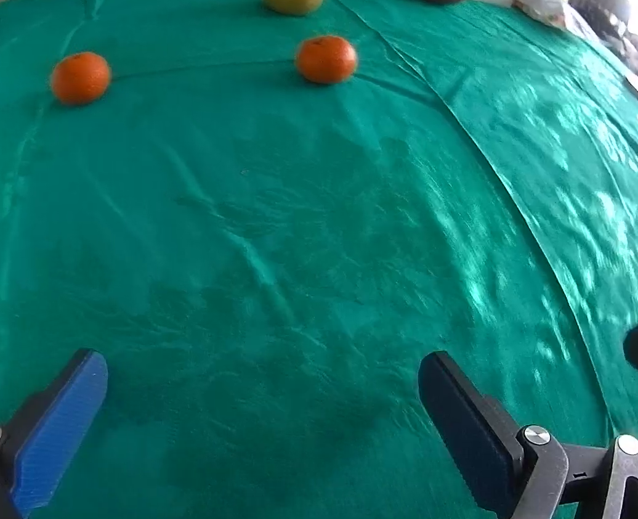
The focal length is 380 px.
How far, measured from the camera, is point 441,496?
10.4 cm

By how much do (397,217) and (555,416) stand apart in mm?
110

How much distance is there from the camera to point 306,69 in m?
0.20

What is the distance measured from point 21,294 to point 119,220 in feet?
0.17

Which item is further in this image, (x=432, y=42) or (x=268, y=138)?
(x=432, y=42)

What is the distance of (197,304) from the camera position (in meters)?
0.12

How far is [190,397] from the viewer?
0.11 m

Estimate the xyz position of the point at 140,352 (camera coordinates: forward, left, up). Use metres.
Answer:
(0.112, 0.058, -0.031)

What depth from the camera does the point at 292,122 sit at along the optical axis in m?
0.18

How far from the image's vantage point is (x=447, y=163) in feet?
0.61

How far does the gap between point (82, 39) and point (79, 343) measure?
0.792ft

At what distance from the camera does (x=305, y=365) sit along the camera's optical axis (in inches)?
4.77

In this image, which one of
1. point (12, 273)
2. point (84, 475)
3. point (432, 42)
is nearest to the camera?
point (84, 475)

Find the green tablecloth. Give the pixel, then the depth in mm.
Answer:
(266, 218), 149 mm

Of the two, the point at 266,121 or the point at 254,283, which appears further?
the point at 266,121

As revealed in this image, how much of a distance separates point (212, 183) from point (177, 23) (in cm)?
17.4

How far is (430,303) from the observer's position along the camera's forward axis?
0.14 meters

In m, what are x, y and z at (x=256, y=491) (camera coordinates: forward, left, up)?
(0.097, 0.016, -0.070)
